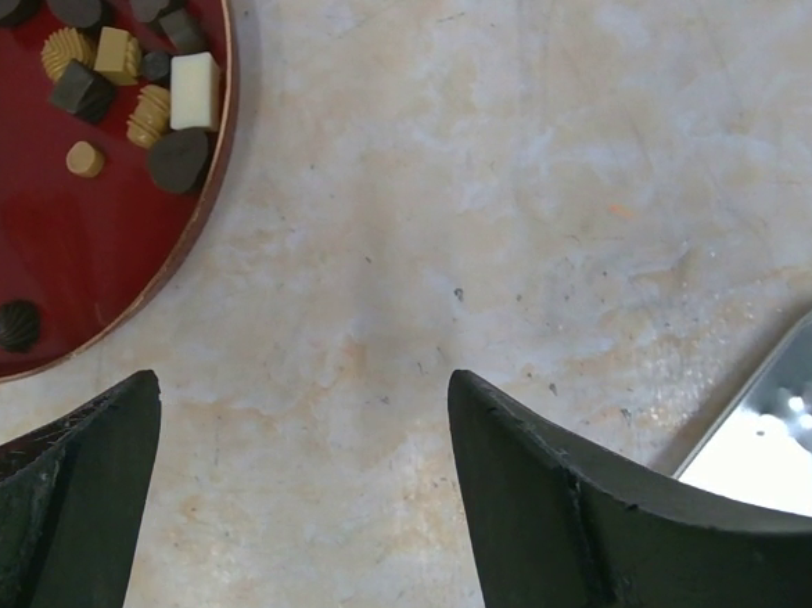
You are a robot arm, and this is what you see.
Which way should the silver metal tin at [798, 452] slide to get farther from the centre of the photo, right or left?

Right

Suppose a toy car drives from the silver metal tin at [798, 452] straight to the photo's left side. Does it have to cross the middle of the photo?

Yes

